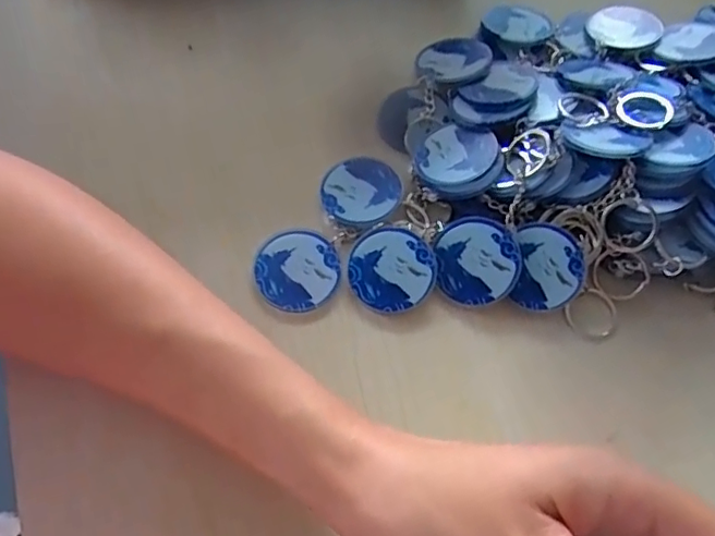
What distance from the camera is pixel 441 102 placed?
12.65 inches

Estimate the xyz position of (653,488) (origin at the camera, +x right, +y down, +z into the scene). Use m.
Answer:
(0.084, 0.063, 0.177)

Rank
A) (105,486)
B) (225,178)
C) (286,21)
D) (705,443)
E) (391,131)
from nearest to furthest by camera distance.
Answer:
(105,486), (705,443), (391,131), (286,21), (225,178)

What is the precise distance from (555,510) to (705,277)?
16.9 cm

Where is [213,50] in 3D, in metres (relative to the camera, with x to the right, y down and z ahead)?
(-0.096, -0.145, 0.414)

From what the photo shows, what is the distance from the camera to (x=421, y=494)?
18.6cm

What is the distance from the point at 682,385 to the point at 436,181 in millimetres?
146

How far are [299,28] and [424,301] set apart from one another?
217mm

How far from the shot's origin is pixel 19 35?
408mm

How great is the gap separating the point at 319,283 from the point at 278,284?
19 millimetres

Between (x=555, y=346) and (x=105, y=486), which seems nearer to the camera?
(x=105, y=486)

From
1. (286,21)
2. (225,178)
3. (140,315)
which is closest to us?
(140,315)

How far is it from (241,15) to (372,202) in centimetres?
17.0

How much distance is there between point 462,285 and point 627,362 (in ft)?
0.270

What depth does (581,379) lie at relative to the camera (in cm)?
27.8

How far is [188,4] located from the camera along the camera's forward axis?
37.1cm

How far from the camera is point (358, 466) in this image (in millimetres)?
196

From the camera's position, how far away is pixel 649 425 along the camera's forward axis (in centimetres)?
27.7

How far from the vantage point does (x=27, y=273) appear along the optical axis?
22.9cm

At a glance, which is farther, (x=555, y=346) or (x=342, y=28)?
(x=342, y=28)

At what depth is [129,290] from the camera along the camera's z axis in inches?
8.70

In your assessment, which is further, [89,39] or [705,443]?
[89,39]

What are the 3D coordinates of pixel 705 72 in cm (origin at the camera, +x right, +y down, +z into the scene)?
(18.2, -10.2, 32.5)
